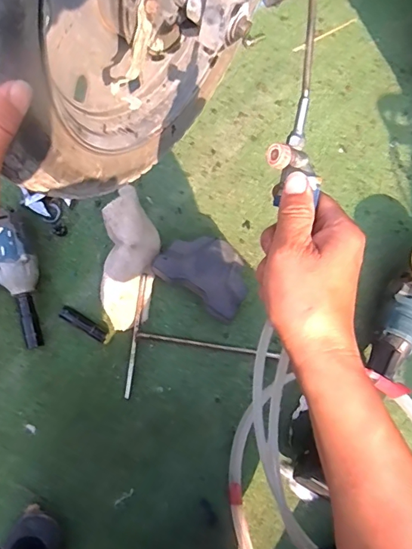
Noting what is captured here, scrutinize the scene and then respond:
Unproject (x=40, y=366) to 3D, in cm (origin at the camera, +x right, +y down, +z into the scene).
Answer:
(-24.6, 13.7, 64.3)

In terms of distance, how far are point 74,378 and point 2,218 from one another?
10.02 inches

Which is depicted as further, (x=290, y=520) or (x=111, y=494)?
(x=111, y=494)

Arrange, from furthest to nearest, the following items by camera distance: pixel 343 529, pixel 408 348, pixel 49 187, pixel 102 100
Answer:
pixel 408 348, pixel 102 100, pixel 49 187, pixel 343 529

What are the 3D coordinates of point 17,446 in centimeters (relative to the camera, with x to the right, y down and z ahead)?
(-27.6, 25.2, 63.1)

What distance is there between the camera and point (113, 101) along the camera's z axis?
47.8 cm

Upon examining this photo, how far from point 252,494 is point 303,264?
45.4 cm

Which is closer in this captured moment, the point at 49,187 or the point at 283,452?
the point at 49,187

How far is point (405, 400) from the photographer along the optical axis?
0.54 m

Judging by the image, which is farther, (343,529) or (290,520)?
(290,520)

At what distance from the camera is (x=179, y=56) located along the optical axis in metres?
0.53

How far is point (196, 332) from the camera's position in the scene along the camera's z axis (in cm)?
65.0

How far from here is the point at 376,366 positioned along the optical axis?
581 mm

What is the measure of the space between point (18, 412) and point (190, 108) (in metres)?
0.49

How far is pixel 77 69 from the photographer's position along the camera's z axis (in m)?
0.41

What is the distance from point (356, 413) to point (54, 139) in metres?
0.31

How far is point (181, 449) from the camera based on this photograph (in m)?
0.62

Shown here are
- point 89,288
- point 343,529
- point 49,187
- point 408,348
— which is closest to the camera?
point 343,529

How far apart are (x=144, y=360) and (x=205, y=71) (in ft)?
1.33

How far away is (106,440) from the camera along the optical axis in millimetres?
622

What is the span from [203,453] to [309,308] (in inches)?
16.25

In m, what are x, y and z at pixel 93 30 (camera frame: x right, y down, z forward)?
(-0.102, -0.222, 0.392)

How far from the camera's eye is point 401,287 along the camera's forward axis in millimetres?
602
